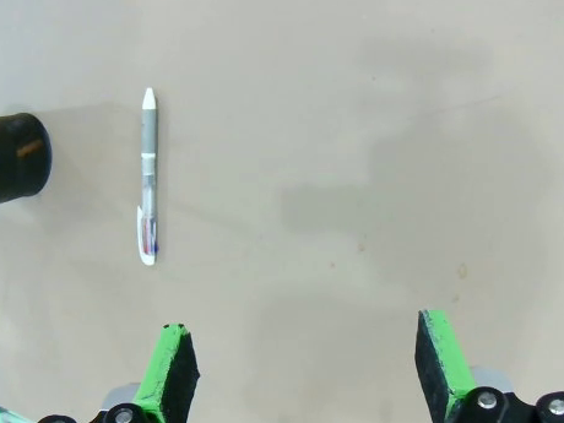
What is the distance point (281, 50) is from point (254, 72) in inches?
1.01

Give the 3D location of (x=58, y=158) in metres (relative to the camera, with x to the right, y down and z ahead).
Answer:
(-0.204, -0.049, 0.369)

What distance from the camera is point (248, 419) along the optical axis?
0.38 meters

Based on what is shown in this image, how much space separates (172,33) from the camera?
0.32m

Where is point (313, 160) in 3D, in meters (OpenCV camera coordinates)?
(0.022, -0.037, 0.319)

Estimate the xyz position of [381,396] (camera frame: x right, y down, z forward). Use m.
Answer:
(0.084, 0.157, 0.348)

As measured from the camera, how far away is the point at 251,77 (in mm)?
316

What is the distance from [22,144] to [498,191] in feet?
1.26

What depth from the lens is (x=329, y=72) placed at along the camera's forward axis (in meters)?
0.30

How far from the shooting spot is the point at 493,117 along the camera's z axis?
0.28 m

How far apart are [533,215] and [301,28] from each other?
0.22 m

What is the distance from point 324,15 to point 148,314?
28.8 centimetres

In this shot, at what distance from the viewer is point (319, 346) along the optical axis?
0.35m

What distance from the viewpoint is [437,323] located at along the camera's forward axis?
0.12 m

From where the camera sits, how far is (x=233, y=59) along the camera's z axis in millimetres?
316

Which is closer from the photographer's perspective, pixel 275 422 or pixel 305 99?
pixel 305 99

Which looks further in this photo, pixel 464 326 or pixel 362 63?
pixel 464 326

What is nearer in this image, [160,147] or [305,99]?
[305,99]

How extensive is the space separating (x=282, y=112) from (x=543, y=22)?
20.4cm

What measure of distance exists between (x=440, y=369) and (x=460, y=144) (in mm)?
223

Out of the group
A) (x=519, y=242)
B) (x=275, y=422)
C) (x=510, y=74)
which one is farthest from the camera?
(x=275, y=422)

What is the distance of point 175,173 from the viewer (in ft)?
1.13

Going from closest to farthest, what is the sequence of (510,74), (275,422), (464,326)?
(510,74) → (464,326) → (275,422)
